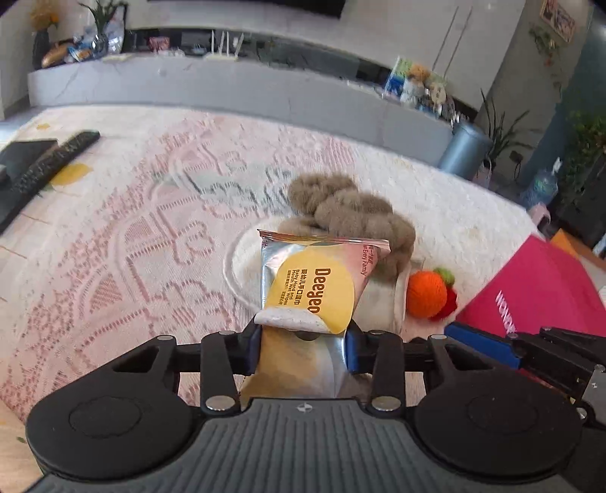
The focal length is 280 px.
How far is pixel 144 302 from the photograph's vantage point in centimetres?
18.3

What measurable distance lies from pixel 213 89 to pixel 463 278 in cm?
156.7

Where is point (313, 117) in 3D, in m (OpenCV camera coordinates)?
(0.052, -0.779, 1.480)

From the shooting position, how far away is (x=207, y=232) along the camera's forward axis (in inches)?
9.71

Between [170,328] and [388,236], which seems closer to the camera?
[170,328]

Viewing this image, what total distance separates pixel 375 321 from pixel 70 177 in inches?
14.45

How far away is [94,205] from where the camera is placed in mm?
230

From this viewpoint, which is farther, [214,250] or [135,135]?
[135,135]

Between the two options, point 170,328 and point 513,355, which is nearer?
point 513,355

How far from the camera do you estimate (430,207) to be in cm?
38.6

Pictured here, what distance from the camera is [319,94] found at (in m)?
1.380

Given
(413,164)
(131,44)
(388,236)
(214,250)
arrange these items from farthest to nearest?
1. (131,44)
2. (413,164)
3. (214,250)
4. (388,236)

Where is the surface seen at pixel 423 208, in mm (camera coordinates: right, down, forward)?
(172, -67, 378)

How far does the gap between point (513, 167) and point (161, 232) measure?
103.10 inches

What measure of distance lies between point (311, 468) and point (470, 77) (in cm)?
215.6

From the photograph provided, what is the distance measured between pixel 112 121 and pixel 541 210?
83.07 inches

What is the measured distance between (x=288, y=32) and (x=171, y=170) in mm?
1568

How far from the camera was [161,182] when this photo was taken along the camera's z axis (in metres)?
0.277

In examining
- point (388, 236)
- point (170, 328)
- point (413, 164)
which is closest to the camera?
point (170, 328)

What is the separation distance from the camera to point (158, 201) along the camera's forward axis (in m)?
0.255

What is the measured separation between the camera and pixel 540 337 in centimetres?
11.8

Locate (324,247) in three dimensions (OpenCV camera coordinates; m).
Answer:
(0.012, -0.004, 0.162)

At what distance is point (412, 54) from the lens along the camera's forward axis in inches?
52.92
